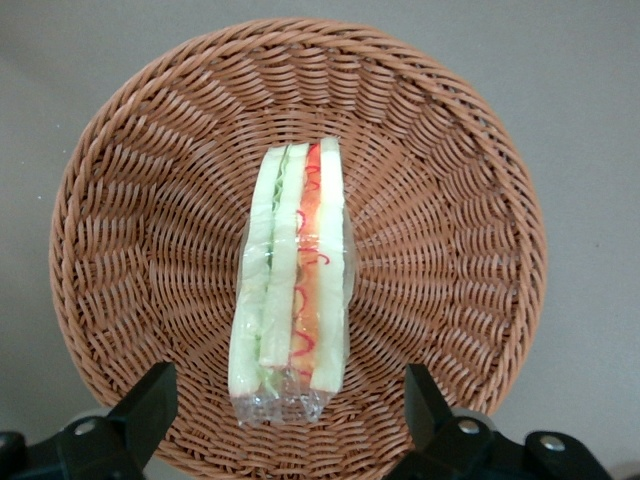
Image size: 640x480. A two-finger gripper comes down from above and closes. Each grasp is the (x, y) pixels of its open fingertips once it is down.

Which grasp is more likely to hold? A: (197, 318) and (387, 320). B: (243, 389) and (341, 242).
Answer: A

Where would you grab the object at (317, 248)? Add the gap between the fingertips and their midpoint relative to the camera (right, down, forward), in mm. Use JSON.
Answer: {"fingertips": [[200, 327], [382, 310]], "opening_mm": 87, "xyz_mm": [-15, 35, 183]}

